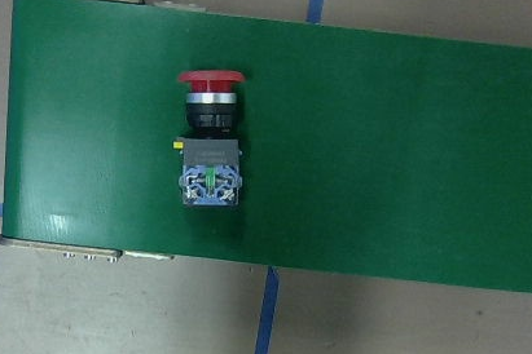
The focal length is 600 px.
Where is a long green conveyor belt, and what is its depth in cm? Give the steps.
Location: (412, 158)
Endpoints: (296, 266), (321, 26)
Apparent span = √((321 − 296)² + (266 − 26)²) = 241 px
Physical span ≈ 14.7 cm
Depth = focal length × physical span ÷ apparent span = 600 × 14.7 ÷ 241 = 36.6 cm
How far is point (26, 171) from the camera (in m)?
0.38
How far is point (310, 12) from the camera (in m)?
0.42
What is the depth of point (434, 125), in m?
0.37
